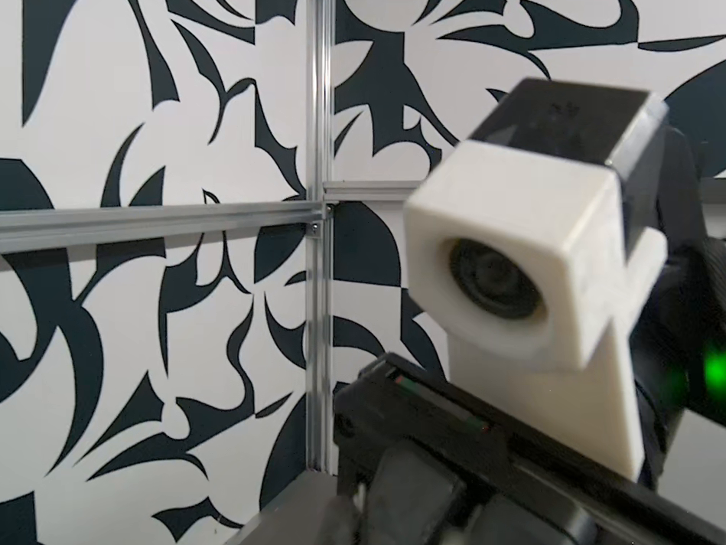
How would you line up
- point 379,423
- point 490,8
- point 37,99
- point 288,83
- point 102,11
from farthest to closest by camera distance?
point 288,83 > point 490,8 > point 102,11 > point 37,99 > point 379,423

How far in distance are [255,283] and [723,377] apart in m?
0.64

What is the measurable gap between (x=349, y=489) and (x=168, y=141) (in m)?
0.52

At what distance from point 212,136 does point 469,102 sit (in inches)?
14.96

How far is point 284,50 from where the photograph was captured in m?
0.77

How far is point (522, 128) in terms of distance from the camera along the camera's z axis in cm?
9.2

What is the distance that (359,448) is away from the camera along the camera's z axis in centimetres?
15.0

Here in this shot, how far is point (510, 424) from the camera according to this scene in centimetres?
13.8

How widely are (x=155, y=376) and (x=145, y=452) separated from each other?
0.08m

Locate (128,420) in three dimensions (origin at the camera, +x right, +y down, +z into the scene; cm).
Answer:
(-26.1, 15.1, 57.6)

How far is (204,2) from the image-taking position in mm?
613

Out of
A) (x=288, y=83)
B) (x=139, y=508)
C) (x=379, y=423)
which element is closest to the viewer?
(x=379, y=423)

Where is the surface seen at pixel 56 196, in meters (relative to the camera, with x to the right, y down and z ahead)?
(-0.287, -0.068, 0.471)

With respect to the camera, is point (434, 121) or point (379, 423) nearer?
point (379, 423)

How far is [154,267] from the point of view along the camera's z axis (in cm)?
58.8

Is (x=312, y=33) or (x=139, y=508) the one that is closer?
(x=139, y=508)

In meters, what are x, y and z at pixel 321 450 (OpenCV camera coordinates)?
(-0.072, 0.286, 0.917)

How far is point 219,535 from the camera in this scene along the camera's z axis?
0.73 m

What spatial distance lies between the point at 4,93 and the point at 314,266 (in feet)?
1.73

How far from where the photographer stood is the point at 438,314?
0.335ft

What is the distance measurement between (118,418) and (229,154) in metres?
0.33

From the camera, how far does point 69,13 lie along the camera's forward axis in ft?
1.51
